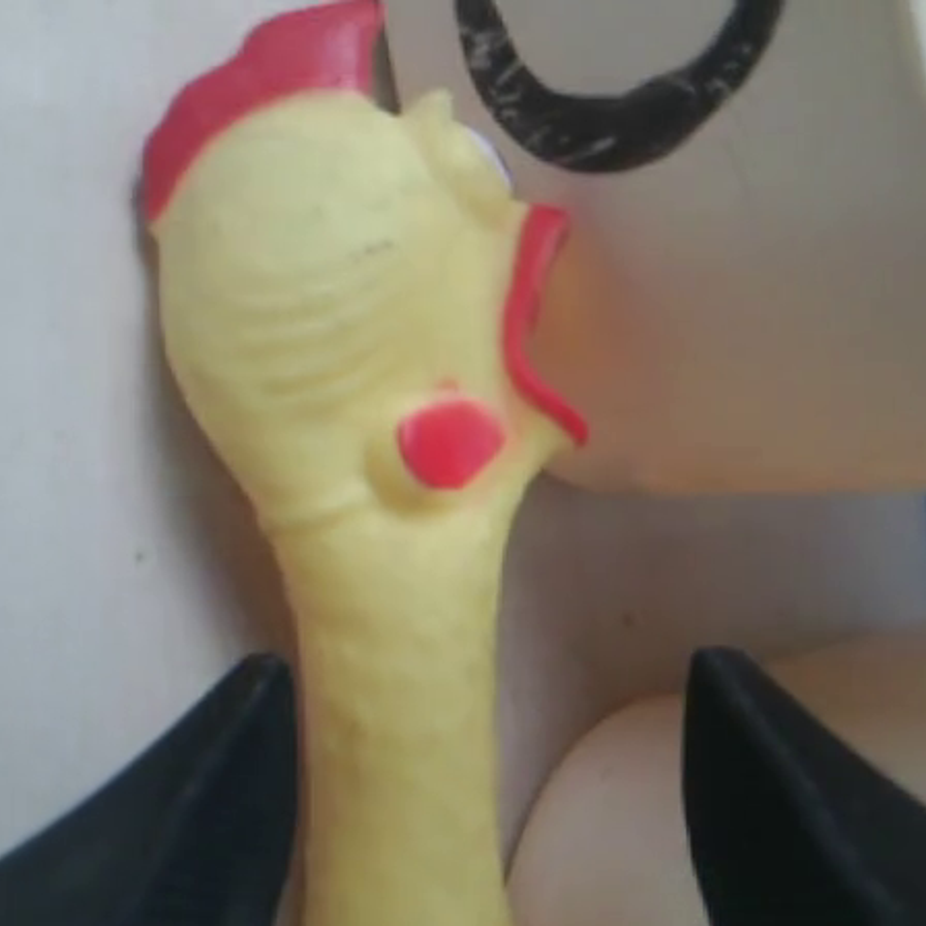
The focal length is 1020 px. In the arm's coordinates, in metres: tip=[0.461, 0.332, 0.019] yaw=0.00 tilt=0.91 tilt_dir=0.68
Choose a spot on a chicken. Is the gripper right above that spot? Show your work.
Chicken: pixel (352, 259)
Spot straight below the gripper: (415, 714)
Error right in the picture ~ -0.014 m
Error up in the picture ~ 0.056 m
Picture right, in the arm's axes = (cos(yaw), sin(yaw)) = (cos(0.00), sin(0.00)) = (1.000, 0.000)
Picture up, in the arm's axes = (-sin(yaw), cos(yaw)) = (0.000, 1.000)
Move = error right * picture right + error up * picture up = -0.014 * (1.000, 0.000) + 0.056 * (0.000, 1.000) = (-0.014, 0.056) m
Target = tip + move = (0.461, 0.332) + (-0.014, 0.056) = (0.447, 0.388) m
Distance to move = sqrt((-0.014)**2 + 0.056**2) = 0.058 m
Lined up (within 0.02 m)? 0.058 >= 0.02, so no
